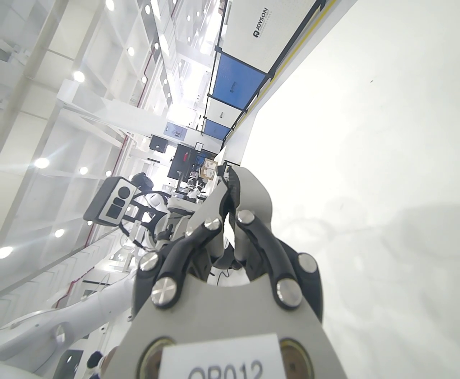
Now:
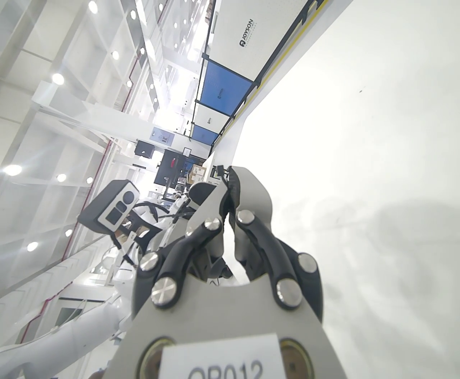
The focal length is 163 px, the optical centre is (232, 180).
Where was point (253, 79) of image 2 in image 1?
[266, 71]
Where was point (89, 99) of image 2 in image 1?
[107, 95]
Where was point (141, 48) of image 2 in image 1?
[155, 44]
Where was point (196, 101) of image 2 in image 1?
[208, 95]
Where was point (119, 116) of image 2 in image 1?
[135, 111]
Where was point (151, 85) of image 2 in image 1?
[165, 80]
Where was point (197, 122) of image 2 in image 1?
[209, 117]
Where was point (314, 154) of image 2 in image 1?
[324, 146]
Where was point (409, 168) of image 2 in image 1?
[416, 158]
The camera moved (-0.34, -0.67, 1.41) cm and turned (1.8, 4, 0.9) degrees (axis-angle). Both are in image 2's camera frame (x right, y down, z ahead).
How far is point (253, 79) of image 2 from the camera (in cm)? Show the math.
Match in image 1: (266, 71)
Lens distortion: small
With the camera's turn undone = (266, 71) rotated by (-1.8, -4, -0.9) degrees = (252, 79)
Disparity in x = 252 - 253 = -1 px, too small to triangulate
Depth ~ 291.1 cm
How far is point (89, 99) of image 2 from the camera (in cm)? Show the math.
Match in image 1: (107, 95)
Lens distortion: small
With the camera's turn undone = (107, 95) rotated by (-1.8, -4, -0.9) degrees = (89, 99)
Disparity in x = 89 - 89 = 0 px, too small to triangulate
Depth ~ 487.5 cm
